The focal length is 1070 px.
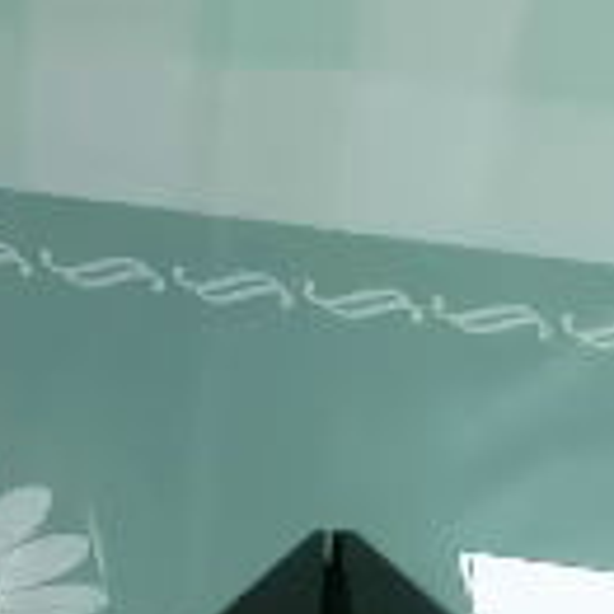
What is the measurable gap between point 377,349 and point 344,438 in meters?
0.03

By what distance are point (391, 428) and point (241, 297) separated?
62 mm

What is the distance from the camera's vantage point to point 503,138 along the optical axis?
0.30m

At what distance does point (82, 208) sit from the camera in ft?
1.00

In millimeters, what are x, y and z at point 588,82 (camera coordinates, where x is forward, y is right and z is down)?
(292, 76, -61)

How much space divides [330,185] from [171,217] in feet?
0.15

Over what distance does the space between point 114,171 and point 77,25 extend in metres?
0.04

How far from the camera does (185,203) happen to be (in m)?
0.30

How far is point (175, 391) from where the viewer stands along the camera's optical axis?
325mm

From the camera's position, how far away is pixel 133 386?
0.32m

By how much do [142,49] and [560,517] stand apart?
0.629ft

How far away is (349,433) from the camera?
1.084ft

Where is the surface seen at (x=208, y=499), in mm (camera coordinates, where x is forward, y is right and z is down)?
(338, -31, 61)

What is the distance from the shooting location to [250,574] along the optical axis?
348mm

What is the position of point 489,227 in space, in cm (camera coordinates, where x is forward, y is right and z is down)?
(30.7, 5.2, -2.3)

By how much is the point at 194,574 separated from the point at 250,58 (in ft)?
0.54

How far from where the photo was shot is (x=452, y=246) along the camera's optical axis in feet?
1.01

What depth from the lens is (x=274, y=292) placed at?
1.032ft
